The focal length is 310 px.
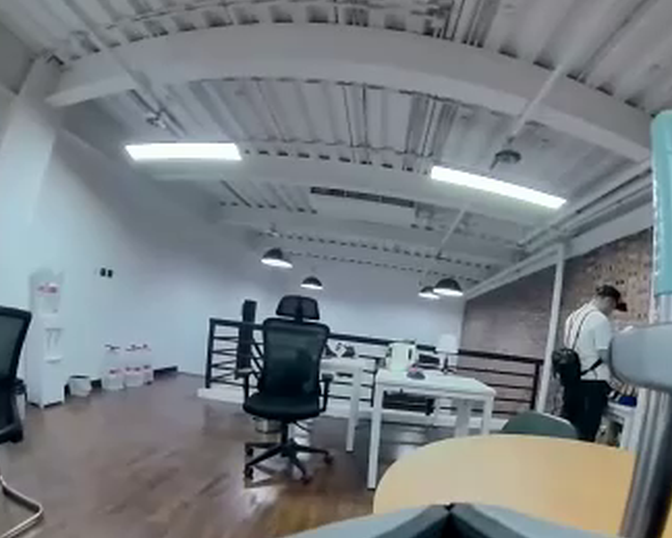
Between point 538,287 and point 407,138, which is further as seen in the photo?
point 538,287

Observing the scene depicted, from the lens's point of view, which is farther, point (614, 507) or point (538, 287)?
point (538, 287)

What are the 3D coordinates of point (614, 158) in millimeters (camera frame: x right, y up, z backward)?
(2269, 1153, -2060)

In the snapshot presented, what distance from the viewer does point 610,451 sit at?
59.6 cm

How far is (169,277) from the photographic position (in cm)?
455.9

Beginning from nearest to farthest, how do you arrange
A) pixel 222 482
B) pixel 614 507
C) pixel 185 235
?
1. pixel 614 507
2. pixel 222 482
3. pixel 185 235

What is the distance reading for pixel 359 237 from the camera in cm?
504.4

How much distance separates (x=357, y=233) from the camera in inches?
198.90

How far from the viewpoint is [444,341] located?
264.7 cm

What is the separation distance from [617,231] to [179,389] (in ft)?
17.628

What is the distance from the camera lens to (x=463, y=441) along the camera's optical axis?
71.7cm

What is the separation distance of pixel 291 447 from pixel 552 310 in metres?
3.264

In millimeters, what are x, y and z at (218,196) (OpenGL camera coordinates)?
(-1855, 1166, -5279)

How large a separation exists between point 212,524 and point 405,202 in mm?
3737

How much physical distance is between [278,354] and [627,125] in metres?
2.908

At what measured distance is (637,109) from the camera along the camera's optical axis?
1.542 metres

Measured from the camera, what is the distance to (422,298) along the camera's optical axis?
199.28 inches

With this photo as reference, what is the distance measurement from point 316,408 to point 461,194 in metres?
2.716

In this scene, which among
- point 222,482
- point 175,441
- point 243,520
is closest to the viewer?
point 243,520

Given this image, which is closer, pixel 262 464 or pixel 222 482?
pixel 222 482

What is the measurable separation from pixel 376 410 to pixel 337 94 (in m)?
2.465

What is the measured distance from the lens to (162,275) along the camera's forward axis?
174.39 inches

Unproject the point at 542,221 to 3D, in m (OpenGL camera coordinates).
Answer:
(2.308, 0.685, -3.177)
